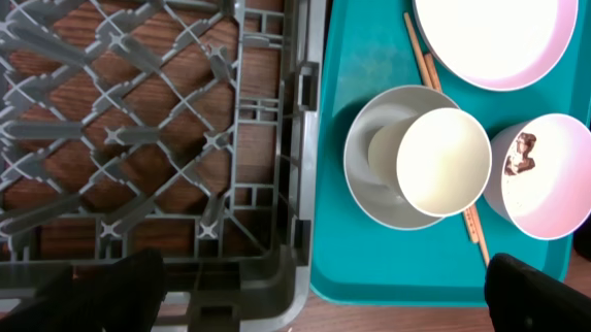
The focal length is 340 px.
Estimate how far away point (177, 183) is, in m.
0.274
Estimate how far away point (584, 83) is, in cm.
36.5
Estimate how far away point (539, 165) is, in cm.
34.3
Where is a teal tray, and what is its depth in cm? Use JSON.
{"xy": [382, 265], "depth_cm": 32.6}
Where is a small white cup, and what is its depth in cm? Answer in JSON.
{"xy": [430, 151], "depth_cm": 23.5}
